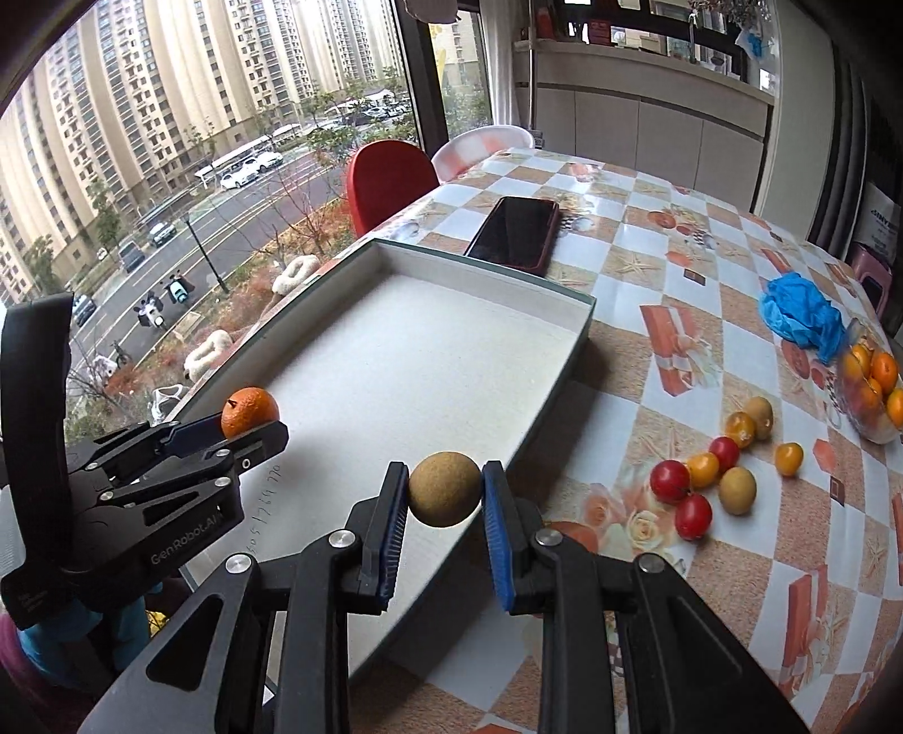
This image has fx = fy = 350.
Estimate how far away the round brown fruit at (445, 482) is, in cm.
11.5
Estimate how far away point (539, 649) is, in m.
0.128
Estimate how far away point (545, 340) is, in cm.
24.3
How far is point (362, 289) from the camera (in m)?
0.311
